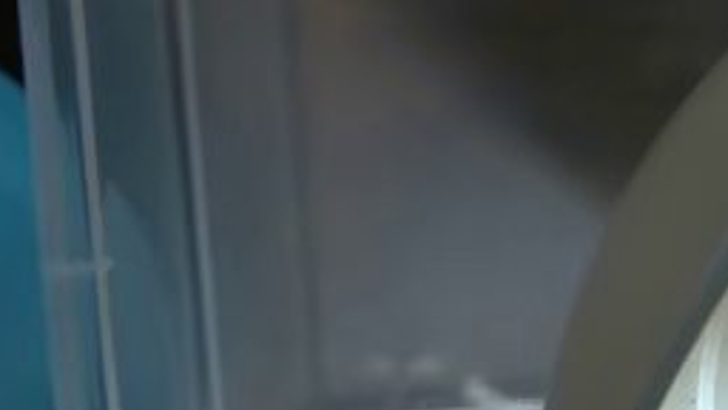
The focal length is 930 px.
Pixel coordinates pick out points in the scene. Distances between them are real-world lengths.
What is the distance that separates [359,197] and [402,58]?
4.1 cm

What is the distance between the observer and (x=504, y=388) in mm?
265

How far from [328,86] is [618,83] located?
0.270 ft

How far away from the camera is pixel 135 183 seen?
0.265 metres

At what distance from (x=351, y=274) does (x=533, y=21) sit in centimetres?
8.8

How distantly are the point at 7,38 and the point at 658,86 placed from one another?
179 mm

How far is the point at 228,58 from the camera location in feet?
0.860

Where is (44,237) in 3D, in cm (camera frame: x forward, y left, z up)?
(26.6, 8.4, -0.9)

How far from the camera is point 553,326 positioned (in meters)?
0.264

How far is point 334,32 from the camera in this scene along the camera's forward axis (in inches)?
10.27

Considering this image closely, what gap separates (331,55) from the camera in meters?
0.261

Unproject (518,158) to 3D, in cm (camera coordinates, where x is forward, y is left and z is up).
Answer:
(26.1, -4.5, 1.3)

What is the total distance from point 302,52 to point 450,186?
0.055 meters

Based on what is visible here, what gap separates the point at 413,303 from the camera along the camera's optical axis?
265 millimetres

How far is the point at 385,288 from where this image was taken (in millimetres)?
265

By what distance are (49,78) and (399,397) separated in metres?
0.129

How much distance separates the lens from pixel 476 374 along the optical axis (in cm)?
26.5

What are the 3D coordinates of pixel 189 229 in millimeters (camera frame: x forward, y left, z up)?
(265, 46, -7)
